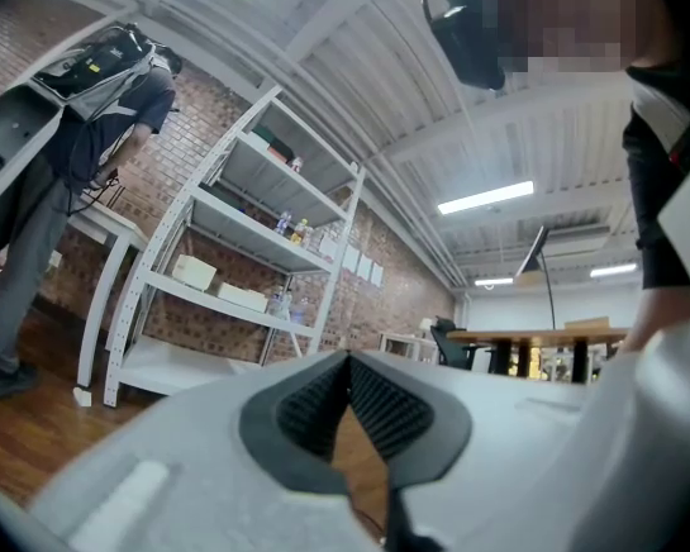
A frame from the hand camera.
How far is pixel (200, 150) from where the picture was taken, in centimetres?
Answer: 102.6
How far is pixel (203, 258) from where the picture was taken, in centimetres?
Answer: 111.7
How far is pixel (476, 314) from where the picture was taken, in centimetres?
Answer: 418.3
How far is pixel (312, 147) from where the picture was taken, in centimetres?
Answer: 119.2
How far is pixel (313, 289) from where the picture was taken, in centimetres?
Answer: 176.2
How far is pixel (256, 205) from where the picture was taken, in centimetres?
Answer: 137.2
